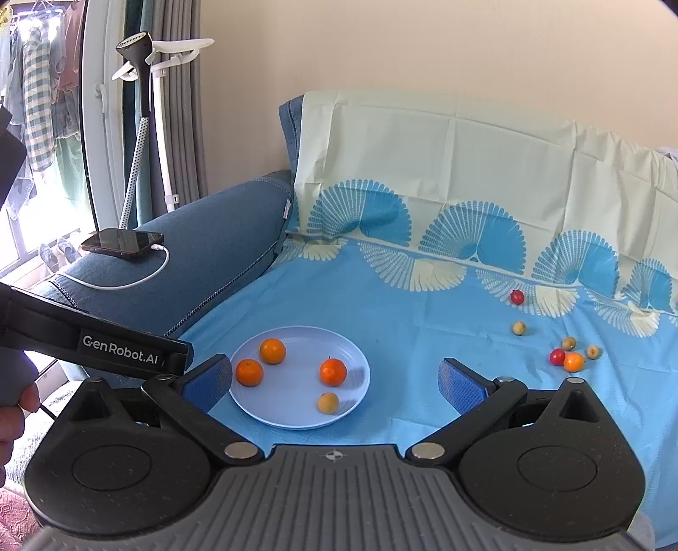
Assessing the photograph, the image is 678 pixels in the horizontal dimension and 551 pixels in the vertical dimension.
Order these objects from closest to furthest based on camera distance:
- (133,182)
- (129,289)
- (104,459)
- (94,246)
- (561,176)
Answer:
(104,459) → (129,289) → (94,246) → (561,176) → (133,182)

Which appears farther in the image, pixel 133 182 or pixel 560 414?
pixel 133 182

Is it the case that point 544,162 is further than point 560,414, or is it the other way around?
point 544,162

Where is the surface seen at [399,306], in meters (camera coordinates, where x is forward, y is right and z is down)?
(0.591, 0.120, 0.040)

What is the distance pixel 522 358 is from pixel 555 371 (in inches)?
2.66

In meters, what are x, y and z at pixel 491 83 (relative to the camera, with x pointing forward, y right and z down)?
(0.623, 0.400, -0.517)

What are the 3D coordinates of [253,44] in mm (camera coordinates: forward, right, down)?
(802, -271, -792)

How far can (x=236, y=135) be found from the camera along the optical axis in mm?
984

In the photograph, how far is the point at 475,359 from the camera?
0.47m

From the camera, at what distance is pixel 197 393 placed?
0.10 metres

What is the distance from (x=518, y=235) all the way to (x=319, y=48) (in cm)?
76.2

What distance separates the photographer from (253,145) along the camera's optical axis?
98.2 centimetres

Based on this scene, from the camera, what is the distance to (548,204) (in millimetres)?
622

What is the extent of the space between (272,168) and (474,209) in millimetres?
661

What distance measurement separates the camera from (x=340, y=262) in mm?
710

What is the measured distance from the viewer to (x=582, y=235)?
1.979 ft

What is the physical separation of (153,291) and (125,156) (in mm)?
715

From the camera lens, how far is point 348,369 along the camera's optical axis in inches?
17.34

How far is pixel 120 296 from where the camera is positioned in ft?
1.17

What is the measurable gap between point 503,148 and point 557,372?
0.51 m

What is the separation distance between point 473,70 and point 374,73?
10.75 inches

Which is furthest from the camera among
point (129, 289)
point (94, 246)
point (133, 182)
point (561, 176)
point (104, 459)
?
point (133, 182)

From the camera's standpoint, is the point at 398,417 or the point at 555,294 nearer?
the point at 398,417
